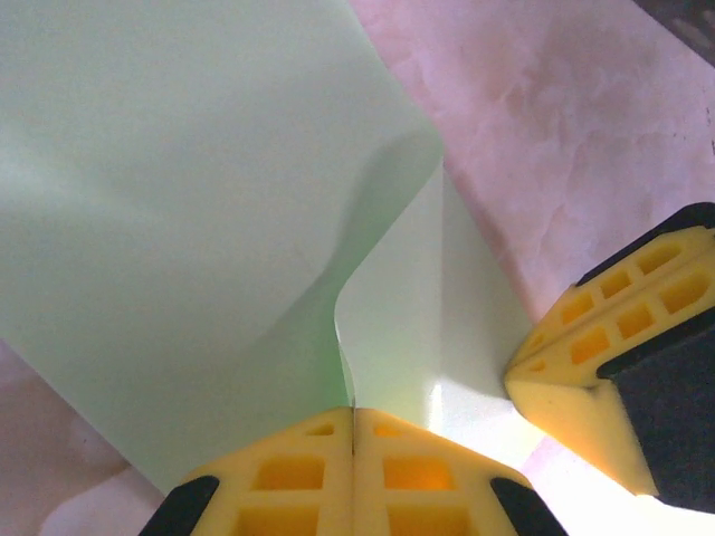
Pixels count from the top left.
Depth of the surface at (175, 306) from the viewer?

Estimated at 0.085 metres.

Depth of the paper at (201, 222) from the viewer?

Estimated at 0.088 metres.

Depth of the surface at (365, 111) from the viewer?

Estimated at 0.107 metres.

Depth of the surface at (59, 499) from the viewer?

Estimated at 0.076 metres.

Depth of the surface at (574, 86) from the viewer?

Estimated at 0.147 metres.

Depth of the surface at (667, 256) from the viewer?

Estimated at 0.111 metres.

